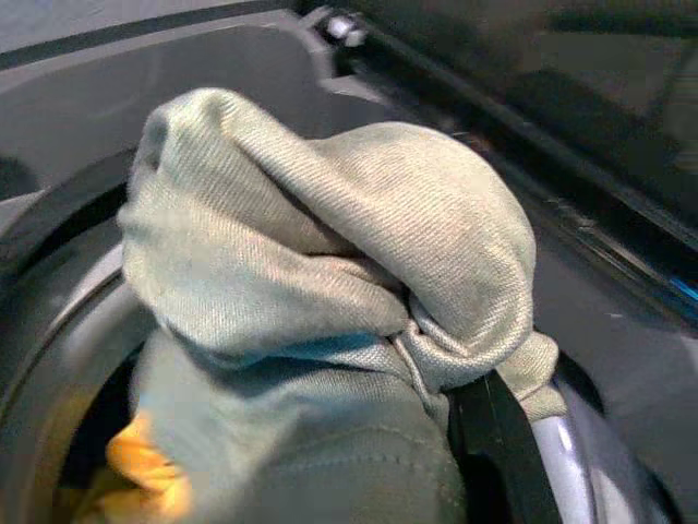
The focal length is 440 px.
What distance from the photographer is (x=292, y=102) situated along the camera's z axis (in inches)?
11.89

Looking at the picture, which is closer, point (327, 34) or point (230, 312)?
point (230, 312)

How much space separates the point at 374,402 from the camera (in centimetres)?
7.1

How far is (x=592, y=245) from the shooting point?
0.710ft

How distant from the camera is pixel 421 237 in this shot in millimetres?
70

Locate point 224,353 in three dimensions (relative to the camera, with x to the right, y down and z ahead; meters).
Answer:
(-0.022, 0.017, 0.076)

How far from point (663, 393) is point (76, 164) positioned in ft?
1.105

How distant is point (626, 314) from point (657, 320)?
1.3cm

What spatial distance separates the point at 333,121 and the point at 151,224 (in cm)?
23.8

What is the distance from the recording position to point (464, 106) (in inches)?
9.85

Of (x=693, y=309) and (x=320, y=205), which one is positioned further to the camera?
(x=693, y=309)

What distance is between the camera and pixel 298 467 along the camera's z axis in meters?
0.073

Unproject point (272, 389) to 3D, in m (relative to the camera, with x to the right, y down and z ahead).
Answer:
(-0.014, 0.024, 0.080)

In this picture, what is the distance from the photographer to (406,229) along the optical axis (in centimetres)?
7.0

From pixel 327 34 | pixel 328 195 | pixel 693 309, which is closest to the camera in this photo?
pixel 328 195

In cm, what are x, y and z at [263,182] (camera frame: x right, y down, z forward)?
(-1.4, -1.2, 7.2)

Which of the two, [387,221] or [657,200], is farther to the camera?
[657,200]

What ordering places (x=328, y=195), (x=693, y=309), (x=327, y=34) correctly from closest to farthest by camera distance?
(x=328, y=195) < (x=693, y=309) < (x=327, y=34)

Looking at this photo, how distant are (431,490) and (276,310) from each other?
3.5cm

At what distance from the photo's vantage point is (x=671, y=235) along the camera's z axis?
0.198 metres

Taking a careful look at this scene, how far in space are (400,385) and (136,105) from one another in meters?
0.255

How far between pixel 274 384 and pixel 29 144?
23.4cm

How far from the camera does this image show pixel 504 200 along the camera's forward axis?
8.7 cm
